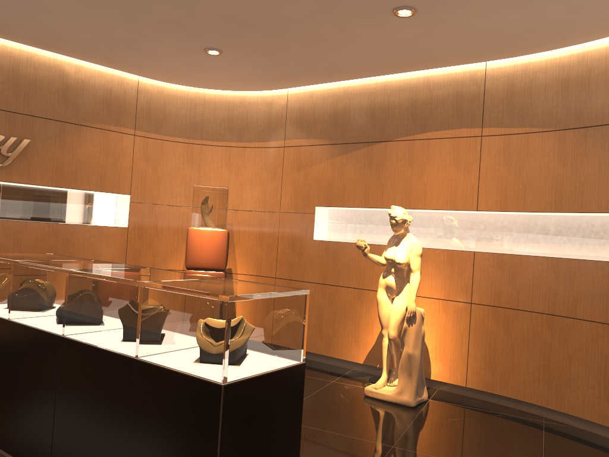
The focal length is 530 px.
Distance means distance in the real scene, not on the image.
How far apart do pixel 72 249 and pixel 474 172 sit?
4523 mm

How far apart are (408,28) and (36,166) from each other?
4164 mm

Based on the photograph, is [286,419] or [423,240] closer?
[286,419]

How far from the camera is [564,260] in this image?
467 centimetres

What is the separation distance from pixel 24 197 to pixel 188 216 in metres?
1.94

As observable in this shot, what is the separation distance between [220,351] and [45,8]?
385cm

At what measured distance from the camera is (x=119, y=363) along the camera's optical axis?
2621 mm

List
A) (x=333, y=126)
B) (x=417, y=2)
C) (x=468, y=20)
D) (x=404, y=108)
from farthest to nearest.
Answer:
(x=333, y=126), (x=404, y=108), (x=468, y=20), (x=417, y=2)

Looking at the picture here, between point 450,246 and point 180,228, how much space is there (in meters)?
3.45

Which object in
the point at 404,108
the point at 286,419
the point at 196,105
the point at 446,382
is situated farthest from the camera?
the point at 196,105

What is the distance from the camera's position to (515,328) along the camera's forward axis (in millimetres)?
4955

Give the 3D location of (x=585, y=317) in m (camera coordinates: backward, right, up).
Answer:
(-4.50, 2.40, -0.76)

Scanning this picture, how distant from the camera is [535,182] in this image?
4897 millimetres

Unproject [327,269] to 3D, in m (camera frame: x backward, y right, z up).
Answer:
(-6.23, 0.27, -0.48)

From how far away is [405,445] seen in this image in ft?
12.8

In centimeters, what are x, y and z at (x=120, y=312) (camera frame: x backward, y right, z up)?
(-265, -92, -42)

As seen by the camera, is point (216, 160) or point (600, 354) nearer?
point (600, 354)

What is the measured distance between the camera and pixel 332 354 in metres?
6.14

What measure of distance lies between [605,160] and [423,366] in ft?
7.95

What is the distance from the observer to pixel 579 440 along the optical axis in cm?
423

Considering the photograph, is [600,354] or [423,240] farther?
[423,240]

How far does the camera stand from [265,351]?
8.02 feet

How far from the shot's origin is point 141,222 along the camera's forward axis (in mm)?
6659
